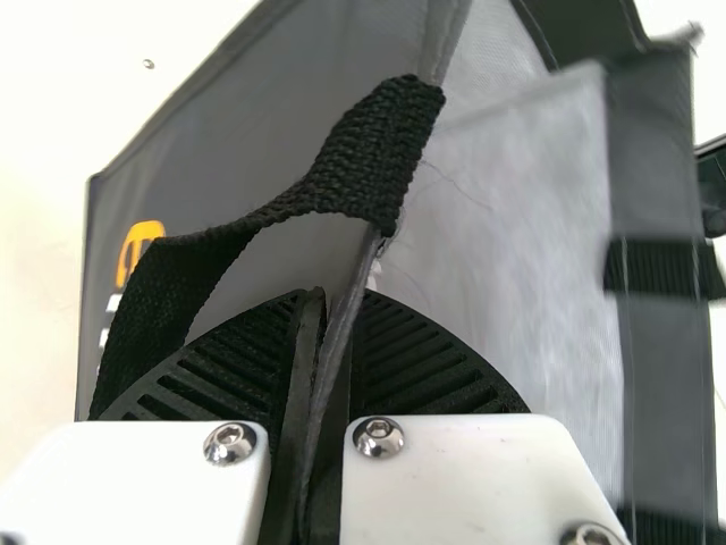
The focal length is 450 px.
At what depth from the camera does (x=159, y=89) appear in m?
0.573

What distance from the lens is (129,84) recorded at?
1.809 feet

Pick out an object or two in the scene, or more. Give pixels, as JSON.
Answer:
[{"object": "black strap", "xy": [374, 153]}]

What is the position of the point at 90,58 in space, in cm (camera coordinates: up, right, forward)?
(25.8, -33.1, 53.3)

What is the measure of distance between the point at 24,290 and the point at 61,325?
4.7 cm

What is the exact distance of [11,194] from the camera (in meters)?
0.443

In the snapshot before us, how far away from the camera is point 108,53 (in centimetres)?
54.8

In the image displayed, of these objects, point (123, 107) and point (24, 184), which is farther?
point (123, 107)

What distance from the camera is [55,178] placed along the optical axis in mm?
471

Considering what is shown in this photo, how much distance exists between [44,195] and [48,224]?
3.2 cm

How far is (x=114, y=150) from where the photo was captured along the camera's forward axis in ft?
1.691

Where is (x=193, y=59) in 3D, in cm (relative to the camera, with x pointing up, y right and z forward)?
(29.1, -23.4, 60.7)

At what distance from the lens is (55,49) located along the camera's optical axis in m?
0.512

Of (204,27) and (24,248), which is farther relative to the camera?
(204,27)

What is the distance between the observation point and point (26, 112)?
1.556 feet

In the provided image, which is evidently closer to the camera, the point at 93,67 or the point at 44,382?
the point at 44,382

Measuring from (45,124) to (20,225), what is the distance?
0.122 metres

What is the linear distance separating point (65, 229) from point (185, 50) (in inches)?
12.01
